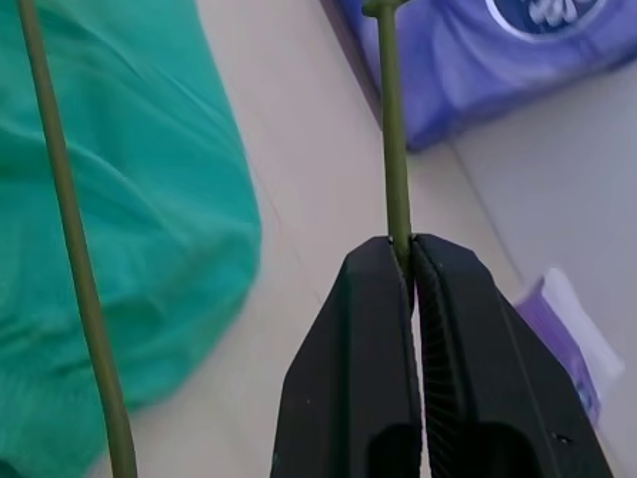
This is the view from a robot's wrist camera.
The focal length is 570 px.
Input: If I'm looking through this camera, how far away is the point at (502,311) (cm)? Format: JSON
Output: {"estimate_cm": 7.3}
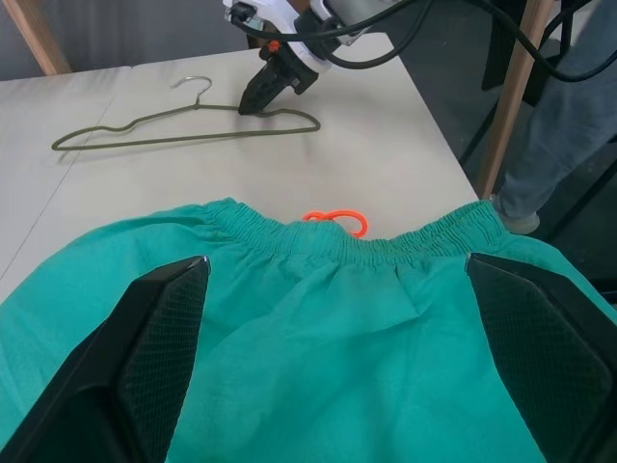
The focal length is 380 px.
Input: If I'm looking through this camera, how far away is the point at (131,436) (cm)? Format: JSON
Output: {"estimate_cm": 6.1}
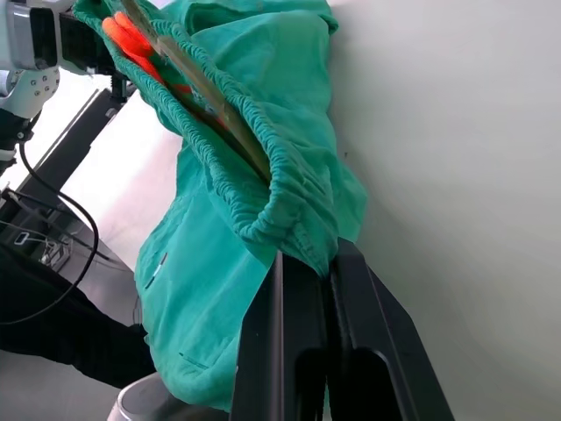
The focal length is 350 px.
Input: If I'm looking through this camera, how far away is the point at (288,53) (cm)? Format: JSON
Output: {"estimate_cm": 20.8}
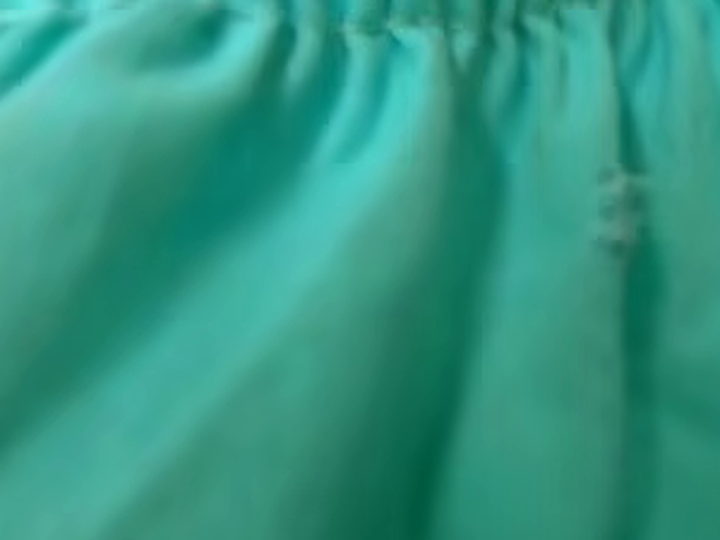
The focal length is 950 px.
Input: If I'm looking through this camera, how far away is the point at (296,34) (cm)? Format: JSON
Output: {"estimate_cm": 7.5}
